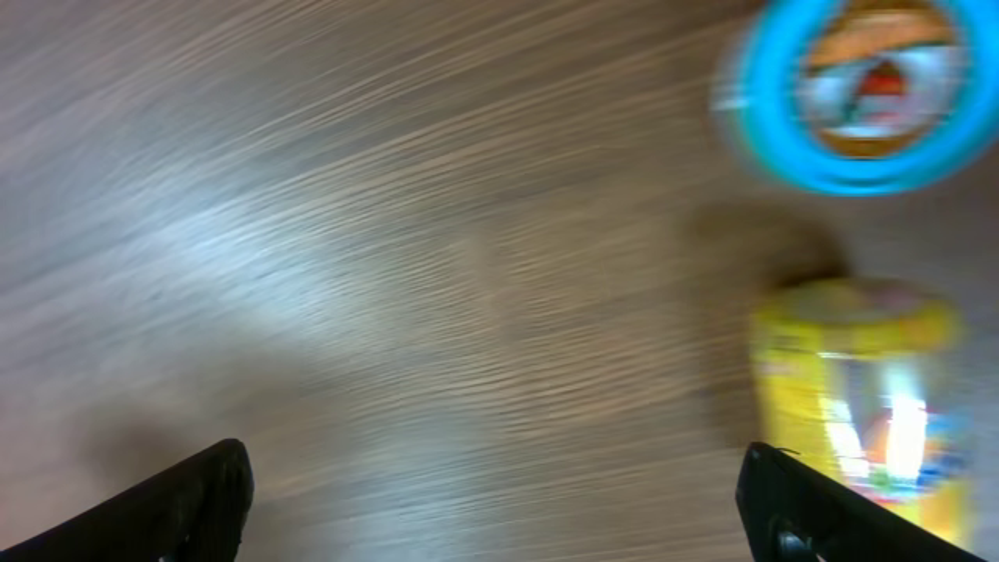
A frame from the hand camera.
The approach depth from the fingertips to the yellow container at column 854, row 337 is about 6 cm.
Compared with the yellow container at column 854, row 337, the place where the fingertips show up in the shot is lower.
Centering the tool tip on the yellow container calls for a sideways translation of 11 cm right.
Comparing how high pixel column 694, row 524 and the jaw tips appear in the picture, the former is lower.
